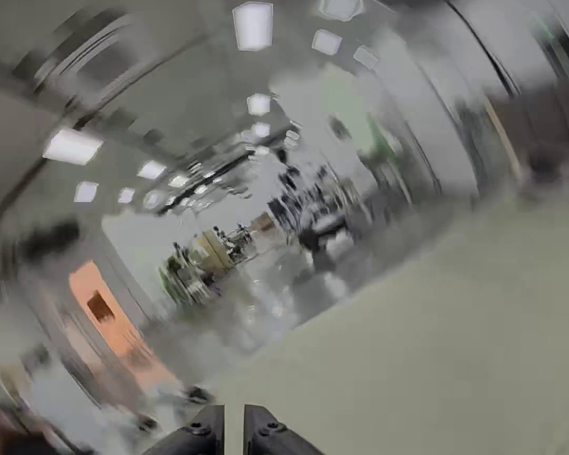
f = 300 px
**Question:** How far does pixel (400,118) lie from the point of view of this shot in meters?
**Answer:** 3.38 m

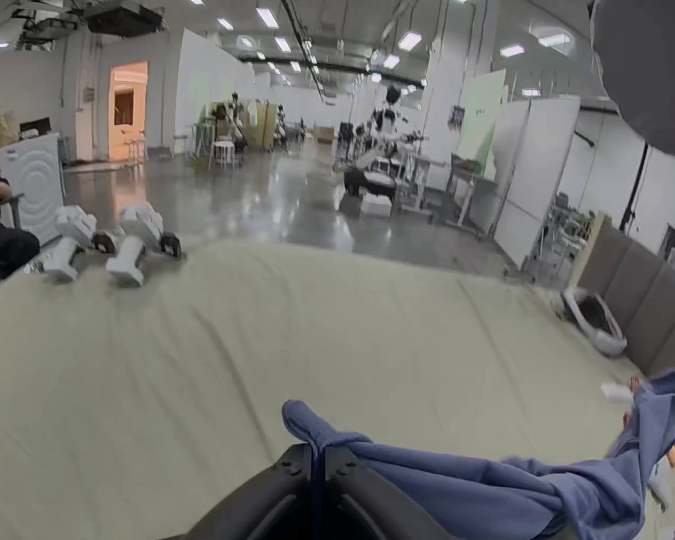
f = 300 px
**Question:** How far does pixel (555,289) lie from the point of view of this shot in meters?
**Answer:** 2.73 m

